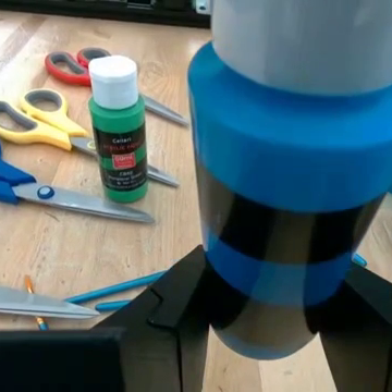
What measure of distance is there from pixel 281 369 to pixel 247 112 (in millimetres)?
177

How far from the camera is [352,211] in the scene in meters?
0.053

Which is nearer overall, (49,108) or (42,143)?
(42,143)

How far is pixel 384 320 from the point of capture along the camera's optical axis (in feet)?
0.196

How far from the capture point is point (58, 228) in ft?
0.806

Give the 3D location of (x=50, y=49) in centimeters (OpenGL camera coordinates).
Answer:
(-17.4, 17.7, -44.1)

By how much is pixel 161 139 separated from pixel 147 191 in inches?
2.75

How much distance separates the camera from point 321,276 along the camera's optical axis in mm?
66

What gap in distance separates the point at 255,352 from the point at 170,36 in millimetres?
492

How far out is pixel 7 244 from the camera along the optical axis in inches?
9.21

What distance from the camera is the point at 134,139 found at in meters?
0.227

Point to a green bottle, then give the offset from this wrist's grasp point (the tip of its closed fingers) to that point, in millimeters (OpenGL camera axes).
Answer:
(117, 130), offset (-67, 59, -111)

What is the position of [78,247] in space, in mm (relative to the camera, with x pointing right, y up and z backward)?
(-75, -34, -235)

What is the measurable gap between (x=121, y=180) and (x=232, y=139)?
0.205m

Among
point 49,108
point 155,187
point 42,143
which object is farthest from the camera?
point 49,108

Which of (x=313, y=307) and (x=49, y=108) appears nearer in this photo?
(x=313, y=307)

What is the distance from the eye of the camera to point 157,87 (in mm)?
392

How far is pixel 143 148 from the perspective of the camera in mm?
240
